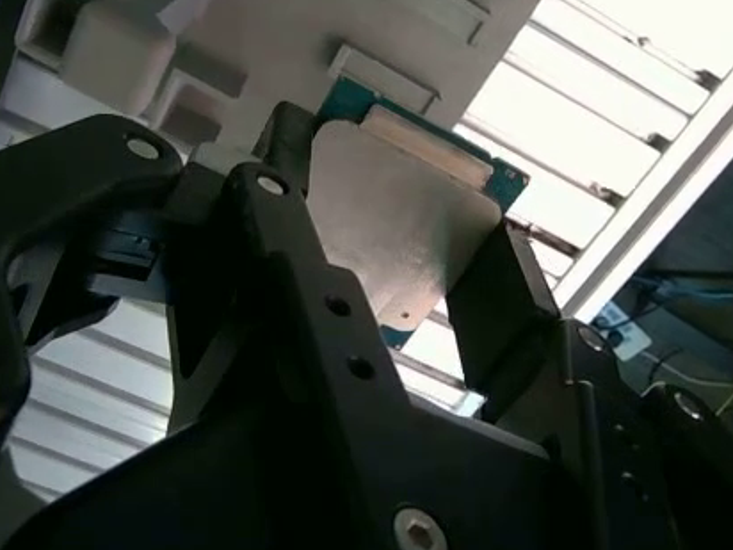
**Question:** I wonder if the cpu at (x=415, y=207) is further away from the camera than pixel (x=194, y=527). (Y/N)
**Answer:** Y

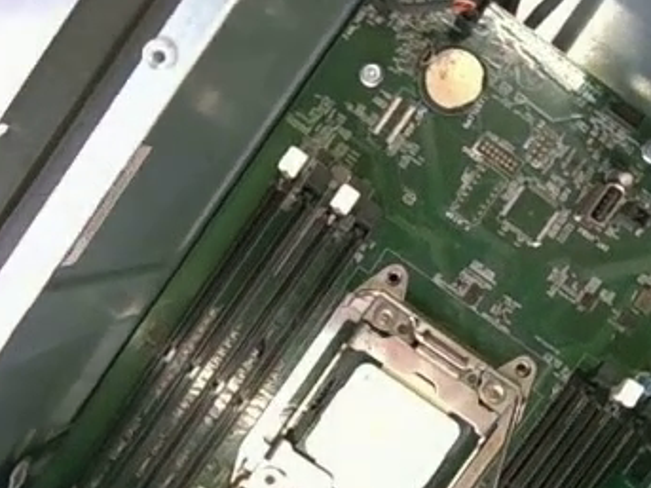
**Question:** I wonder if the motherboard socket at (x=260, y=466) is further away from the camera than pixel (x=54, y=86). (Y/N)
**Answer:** Y

